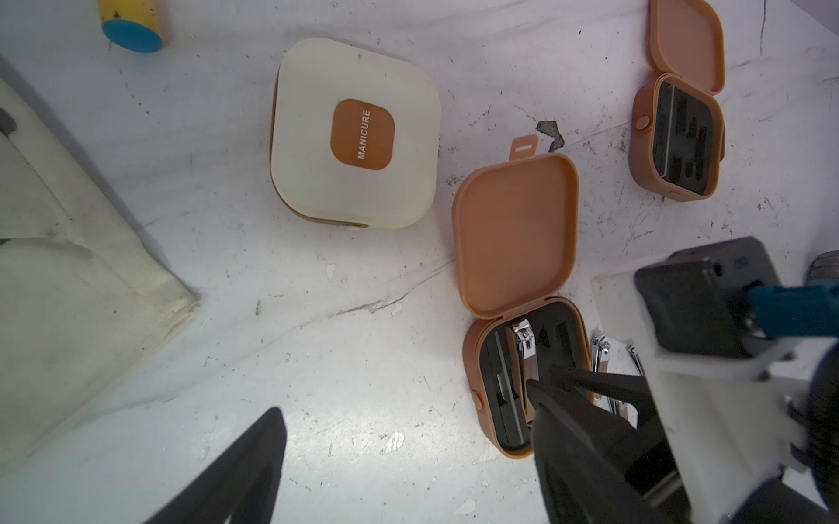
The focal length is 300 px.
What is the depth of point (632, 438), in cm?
13.2
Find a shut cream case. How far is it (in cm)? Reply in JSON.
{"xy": [354, 136], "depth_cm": 19.0}
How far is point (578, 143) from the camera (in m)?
0.282
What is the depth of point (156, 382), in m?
0.179
